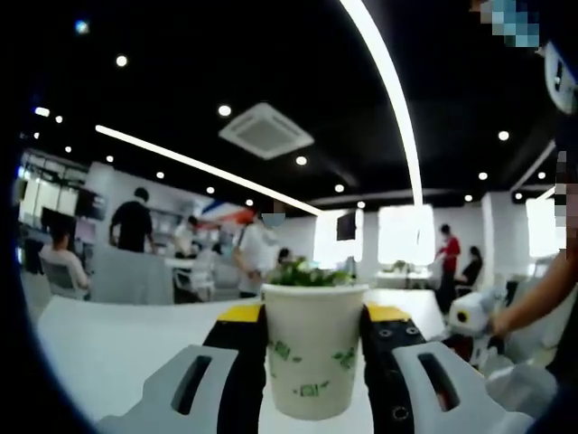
What's the length of the vector from the surface at 388,146 to the surface at 302,239?
1. 15.8 ft
2. 7.8 ft
3. 32.3 ft
1.
Estimate depth: the surface at 359,278.
1. 4.9 ft
2. 9.4 ft
3. 17.9 ft
4. 2.6 ft
3.
Give me the range from the camera to the surface at 274,171.
1. 13.2 ft
2. 22.3 ft
1.
The surface at 388,146 or the surface at 452,102: which one is farther away from the camera?
1. the surface at 388,146
2. the surface at 452,102
1.
I need to know which of the surface at 250,133 and the surface at 302,239 is farther from the camera.
1. the surface at 302,239
2. the surface at 250,133
1.
Measure the straight-line distance from the surface at 452,102 to the surface at 359,278.
1. 16.5 ft
2. 11.8 ft
1.
